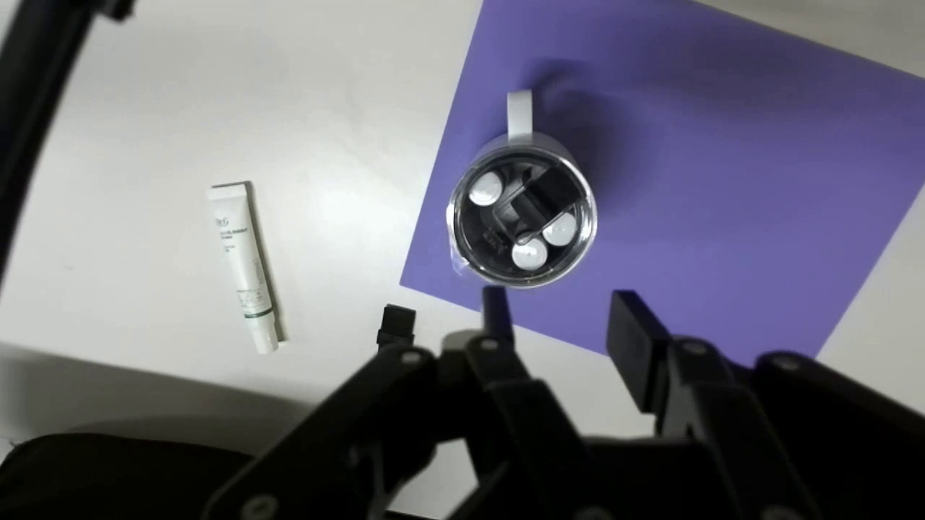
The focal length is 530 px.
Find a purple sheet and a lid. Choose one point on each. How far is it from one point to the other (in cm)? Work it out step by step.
Purple sheet: pixel (723, 180), depth ≈ 38.1 cm
Lid: pixel (525, 212), depth ≈ 30.7 cm
Gap in the image plane ≈ 15.4 cm
Depth gap = 38.1 - 30.7 = 7.4 cm
Straight-line distance = sqrt(gap in the image plane^2 + depth gap^2) = sqrt(15.4^2 + 7.4^2) = 17.1 cm
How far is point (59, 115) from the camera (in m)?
0.419
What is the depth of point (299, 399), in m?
0.486
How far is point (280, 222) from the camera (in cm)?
42.9
